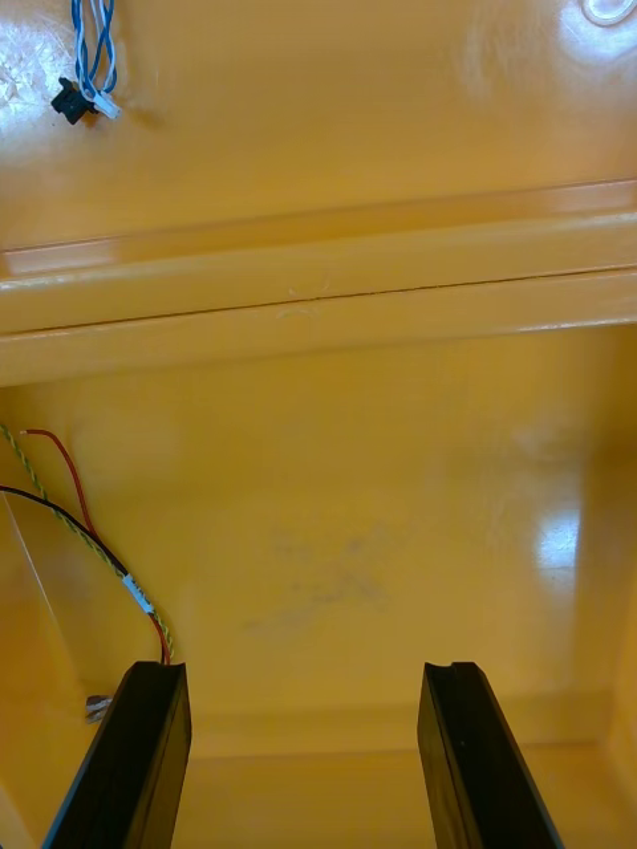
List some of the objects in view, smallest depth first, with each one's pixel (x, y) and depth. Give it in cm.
blue and white cable: [86, 72]; 17.4 cm
black connector: [69, 101]; 17.4 cm
small metal part: [97, 706]; 30.1 cm

